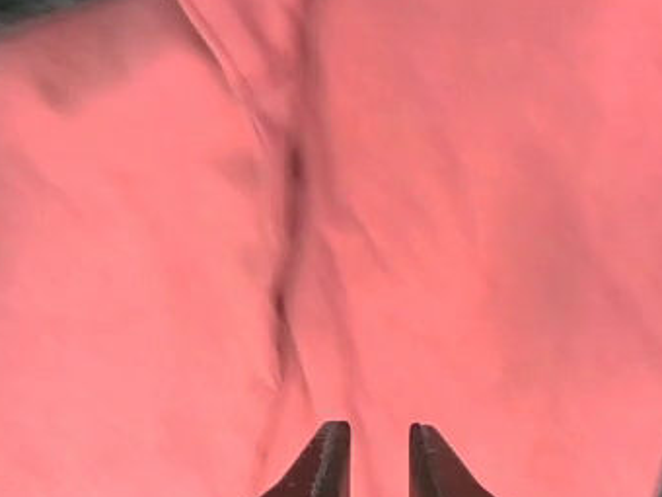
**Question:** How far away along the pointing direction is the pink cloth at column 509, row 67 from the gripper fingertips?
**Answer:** 0.101 meters.

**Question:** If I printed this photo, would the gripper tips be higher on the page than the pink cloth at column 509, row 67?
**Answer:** No.

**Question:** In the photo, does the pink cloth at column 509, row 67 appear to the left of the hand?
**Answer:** No.

